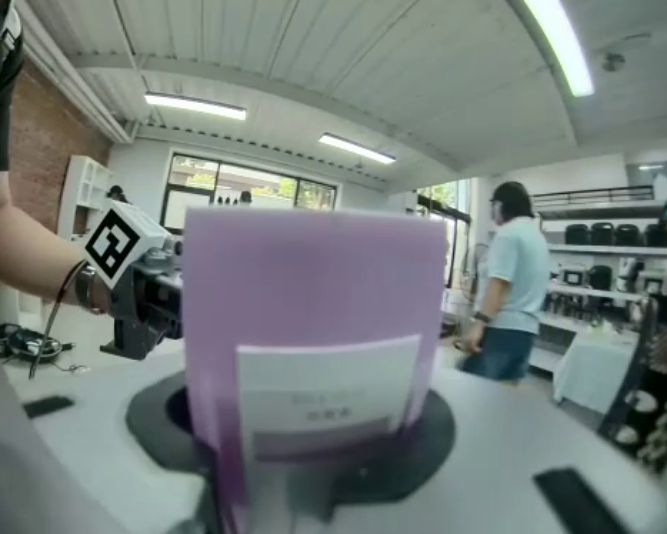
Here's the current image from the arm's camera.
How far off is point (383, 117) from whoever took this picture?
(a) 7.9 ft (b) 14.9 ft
(a) 7.9 ft
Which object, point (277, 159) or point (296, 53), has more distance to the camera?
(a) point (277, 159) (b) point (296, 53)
(a) point (277, 159)
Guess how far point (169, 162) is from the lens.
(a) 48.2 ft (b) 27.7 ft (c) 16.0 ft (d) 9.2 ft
(d) 9.2 ft
